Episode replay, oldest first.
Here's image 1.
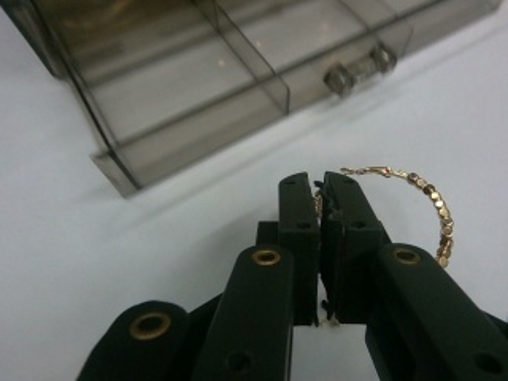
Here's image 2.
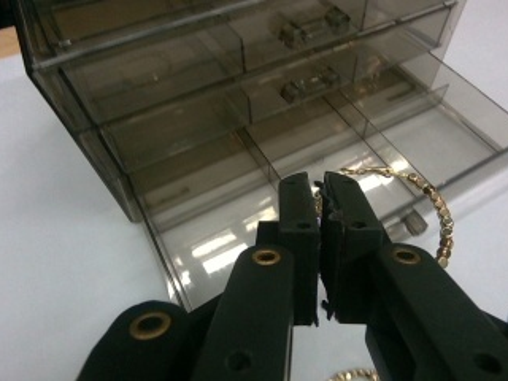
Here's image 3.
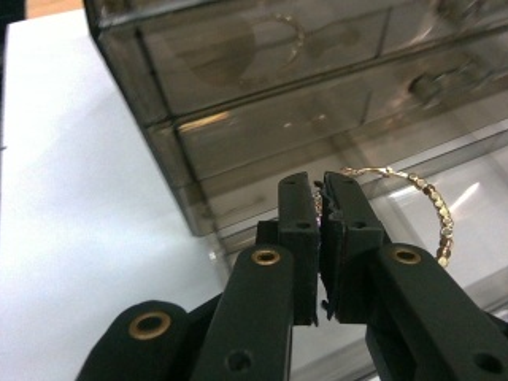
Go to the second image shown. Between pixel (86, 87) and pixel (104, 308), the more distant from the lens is pixel (104, 308).
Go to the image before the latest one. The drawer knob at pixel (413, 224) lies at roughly 173mm from the camera.
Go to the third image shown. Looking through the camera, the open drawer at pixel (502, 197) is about 162mm away.
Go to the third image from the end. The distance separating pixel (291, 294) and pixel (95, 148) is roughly 131mm.
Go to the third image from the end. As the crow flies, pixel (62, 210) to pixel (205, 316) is 107mm.
